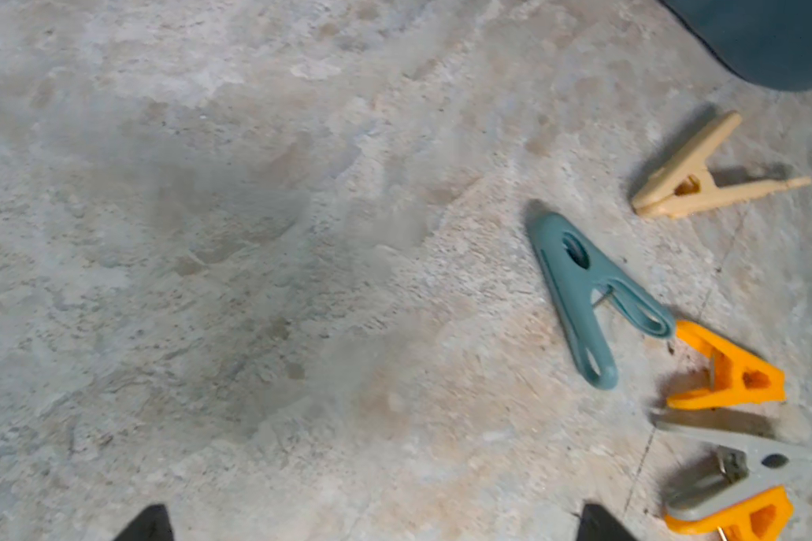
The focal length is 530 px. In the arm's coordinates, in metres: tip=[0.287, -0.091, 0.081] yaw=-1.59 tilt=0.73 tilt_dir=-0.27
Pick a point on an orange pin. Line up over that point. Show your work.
Orange pin: at (744, 380)
Going straight down, the gripper lands at: (326, 446)
Error right in the picture ≈ 0.159 m
Error up in the picture ≈ 0.016 m
Picture right, in the arm's axes = (cos(yaw), sin(yaw)) = (cos(-1.59), sin(-1.59)) = (-0.019, -1.000)
Picture up, in the arm's axes = (-sin(yaw), cos(yaw)) = (1.000, -0.019)
Move = error right * picture right + error up * picture up = 0.159 * (-0.019, -1.000) + 0.016 * (1.000, -0.019) = (0.013, -0.159) m
Target = tip + move = (0.287, -0.091) + (0.013, -0.159) = (0.300, -0.250) m
Length of the move = sqrt(0.013^2 + (-0.159)^2) = 0.160 m
Lined up already (within 0.02 m)? 0.160 >= 0.02, so no
